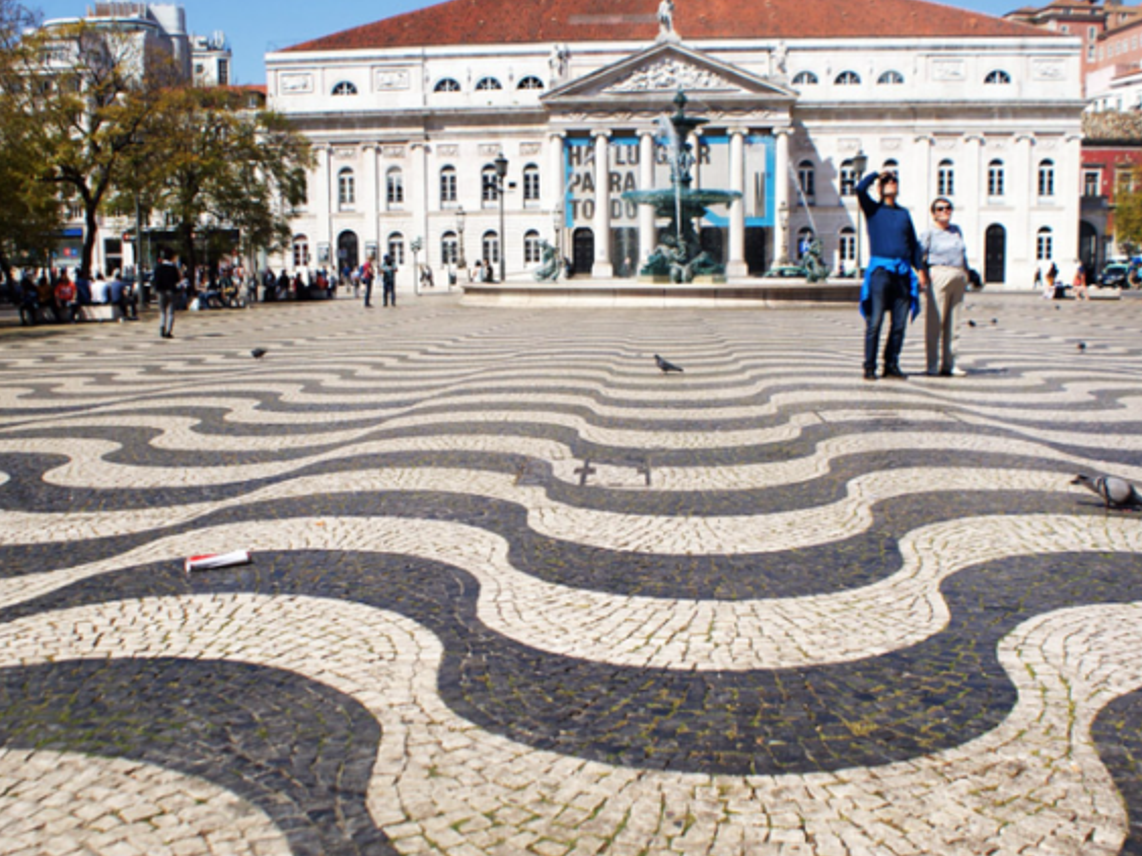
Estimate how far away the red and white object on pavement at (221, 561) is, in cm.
402.9
